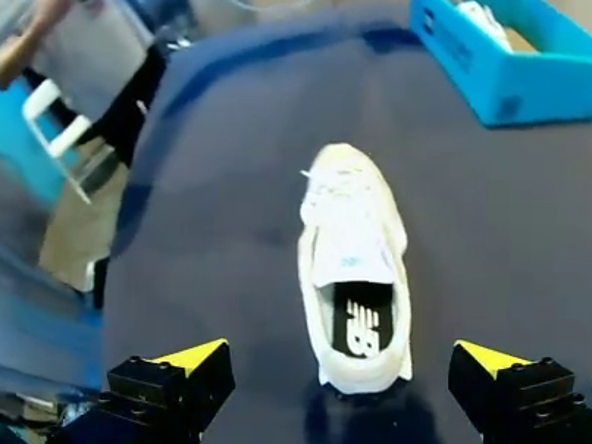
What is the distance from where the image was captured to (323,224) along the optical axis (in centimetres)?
27.9

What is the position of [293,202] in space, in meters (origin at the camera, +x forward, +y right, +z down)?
(0.417, -0.004, -0.027)

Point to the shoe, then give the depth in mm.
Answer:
(359, 260), 243 mm

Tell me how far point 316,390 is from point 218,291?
0.170m

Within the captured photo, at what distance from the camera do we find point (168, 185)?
498 mm

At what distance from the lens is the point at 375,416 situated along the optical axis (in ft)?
0.857

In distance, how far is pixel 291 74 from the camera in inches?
22.79

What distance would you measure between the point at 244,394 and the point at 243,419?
3.0 cm

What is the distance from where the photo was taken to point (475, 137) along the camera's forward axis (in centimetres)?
40.3

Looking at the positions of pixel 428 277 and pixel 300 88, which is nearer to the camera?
pixel 428 277

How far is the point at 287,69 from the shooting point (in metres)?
0.592

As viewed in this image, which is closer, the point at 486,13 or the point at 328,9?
the point at 486,13

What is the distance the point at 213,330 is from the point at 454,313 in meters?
0.280

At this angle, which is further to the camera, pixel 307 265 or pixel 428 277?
pixel 428 277

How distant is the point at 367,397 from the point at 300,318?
0.115 m

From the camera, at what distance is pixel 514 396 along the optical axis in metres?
0.056

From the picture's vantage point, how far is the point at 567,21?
340mm

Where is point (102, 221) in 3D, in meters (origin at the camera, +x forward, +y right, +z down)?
(1.664, -1.221, -0.016)
